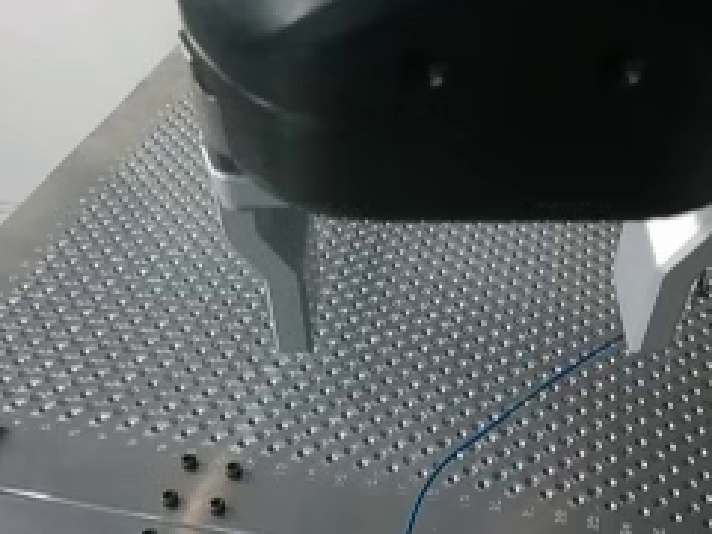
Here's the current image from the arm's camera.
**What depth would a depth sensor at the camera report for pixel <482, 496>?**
55.8 cm

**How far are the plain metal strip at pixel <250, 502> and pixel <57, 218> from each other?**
37.1 cm

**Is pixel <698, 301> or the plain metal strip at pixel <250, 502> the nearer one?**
The plain metal strip at pixel <250, 502>

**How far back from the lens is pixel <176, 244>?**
77.7 cm

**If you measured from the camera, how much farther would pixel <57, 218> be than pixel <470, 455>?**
22.0 cm

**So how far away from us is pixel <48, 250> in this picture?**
76.9 cm

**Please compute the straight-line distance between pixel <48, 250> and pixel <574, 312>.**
43.6 cm

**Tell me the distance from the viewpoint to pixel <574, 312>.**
70.9 cm

